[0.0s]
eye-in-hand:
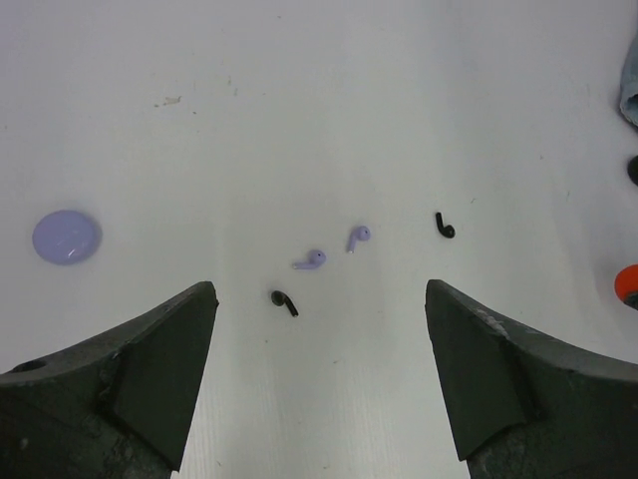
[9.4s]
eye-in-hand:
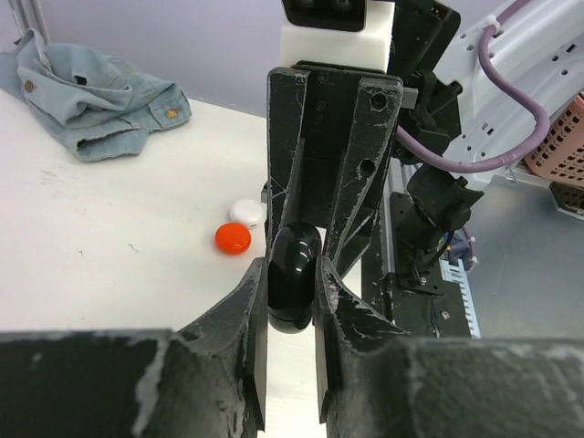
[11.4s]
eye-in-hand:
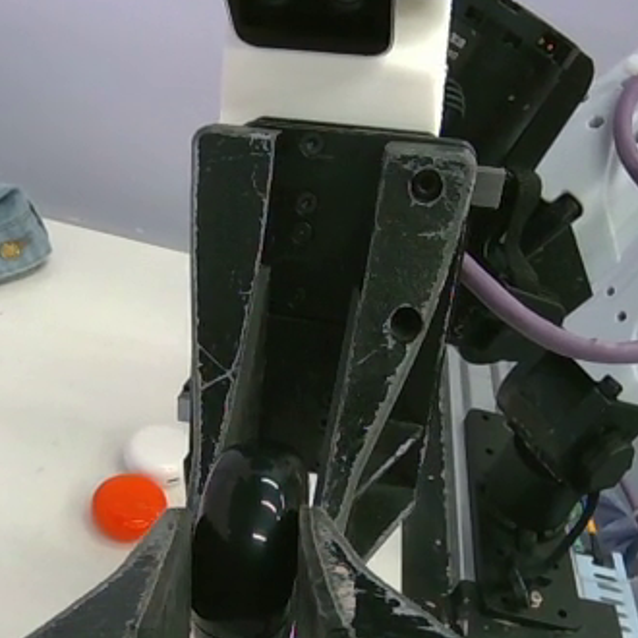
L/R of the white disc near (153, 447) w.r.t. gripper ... Left
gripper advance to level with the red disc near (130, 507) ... 0.187 m
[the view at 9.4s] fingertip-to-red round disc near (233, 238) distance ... 0.336 m
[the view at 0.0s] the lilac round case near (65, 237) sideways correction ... Left: 0.220 m
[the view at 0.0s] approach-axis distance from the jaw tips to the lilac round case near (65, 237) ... 0.135 m
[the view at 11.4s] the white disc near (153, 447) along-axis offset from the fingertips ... 0.240 m
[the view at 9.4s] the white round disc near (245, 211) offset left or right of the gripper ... Left: 0.070 m
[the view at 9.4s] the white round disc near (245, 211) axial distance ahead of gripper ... 0.254 m
